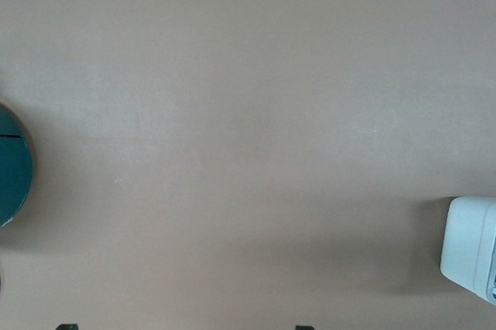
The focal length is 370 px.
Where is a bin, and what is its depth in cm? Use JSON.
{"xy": [476, 251], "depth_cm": 53.5}
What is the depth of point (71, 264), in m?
0.63
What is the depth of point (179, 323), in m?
0.65
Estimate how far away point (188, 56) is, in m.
0.57
